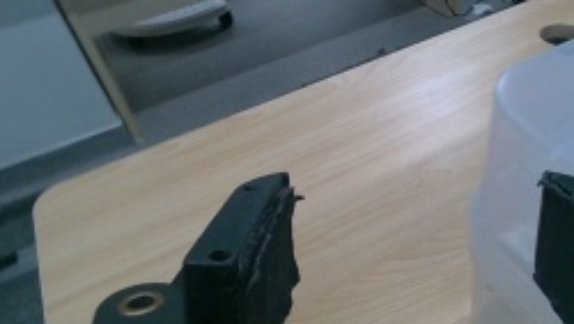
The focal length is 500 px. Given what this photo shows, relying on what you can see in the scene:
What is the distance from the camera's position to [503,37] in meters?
0.529

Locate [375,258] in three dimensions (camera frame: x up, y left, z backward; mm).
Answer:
(-69, -64, -350)

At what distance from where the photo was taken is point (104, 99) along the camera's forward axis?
4.769 feet

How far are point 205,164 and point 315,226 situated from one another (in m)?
0.131

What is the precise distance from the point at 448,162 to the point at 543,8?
29.8cm

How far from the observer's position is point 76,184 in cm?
47.5

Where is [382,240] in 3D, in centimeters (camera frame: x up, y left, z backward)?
(-5.8, -7.1, -36.1)

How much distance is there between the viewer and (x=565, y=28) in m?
0.523

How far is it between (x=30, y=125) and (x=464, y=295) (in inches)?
53.46

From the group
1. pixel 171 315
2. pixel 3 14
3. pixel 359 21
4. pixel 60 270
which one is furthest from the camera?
pixel 359 21

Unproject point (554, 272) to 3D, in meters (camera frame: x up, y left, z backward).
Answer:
(-0.021, -0.051, -0.088)

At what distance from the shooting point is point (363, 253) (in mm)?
356

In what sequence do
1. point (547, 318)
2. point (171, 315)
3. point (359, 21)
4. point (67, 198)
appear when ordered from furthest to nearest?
point (359, 21), point (67, 198), point (547, 318), point (171, 315)

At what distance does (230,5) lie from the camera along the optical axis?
2128mm

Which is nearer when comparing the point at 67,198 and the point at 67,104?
the point at 67,198

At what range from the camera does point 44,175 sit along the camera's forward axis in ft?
4.913

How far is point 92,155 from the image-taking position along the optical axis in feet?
4.980

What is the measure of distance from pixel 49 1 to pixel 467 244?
48.21 inches

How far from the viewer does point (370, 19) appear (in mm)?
1858

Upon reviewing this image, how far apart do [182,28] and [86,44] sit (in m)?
0.603

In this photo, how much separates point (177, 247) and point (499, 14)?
0.448 m

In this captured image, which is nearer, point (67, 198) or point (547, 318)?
point (547, 318)
